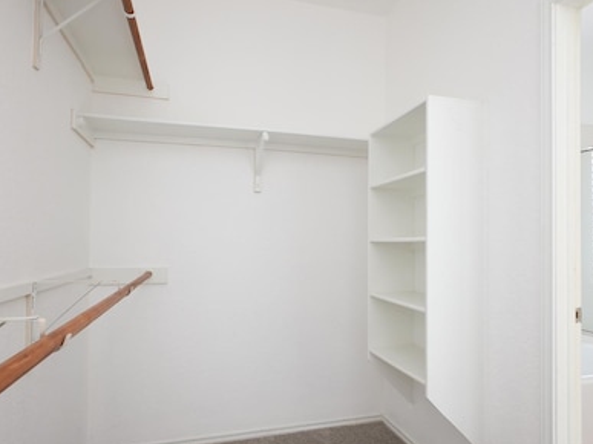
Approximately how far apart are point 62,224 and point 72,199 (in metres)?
0.19

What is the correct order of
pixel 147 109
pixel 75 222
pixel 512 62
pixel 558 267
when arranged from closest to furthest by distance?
pixel 558 267, pixel 512 62, pixel 75 222, pixel 147 109

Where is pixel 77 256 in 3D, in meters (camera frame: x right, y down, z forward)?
(-1.05, 0.17, 1.98)

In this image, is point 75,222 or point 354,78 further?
point 354,78

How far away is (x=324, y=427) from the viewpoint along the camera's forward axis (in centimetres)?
239

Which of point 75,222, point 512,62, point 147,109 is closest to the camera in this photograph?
point 512,62

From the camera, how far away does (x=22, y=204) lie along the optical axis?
1393 mm

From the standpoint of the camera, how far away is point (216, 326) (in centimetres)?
233

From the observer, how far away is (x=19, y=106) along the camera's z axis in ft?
4.52

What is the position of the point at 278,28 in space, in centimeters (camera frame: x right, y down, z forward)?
(-10, -120, 250)

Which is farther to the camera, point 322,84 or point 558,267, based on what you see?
point 322,84

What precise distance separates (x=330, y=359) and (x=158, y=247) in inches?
49.3

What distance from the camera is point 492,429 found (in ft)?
5.03

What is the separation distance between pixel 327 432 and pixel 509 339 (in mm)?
1380

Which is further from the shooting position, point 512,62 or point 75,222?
point 75,222

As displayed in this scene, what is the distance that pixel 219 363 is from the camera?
232 cm

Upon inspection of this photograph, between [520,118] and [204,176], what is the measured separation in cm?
168

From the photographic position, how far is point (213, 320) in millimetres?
2328

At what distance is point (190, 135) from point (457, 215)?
151 cm

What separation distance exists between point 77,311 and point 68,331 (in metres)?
1.30

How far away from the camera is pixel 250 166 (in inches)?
94.9

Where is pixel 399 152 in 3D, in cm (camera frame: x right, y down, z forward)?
(62, -41, 227)

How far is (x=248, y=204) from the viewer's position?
2409 millimetres
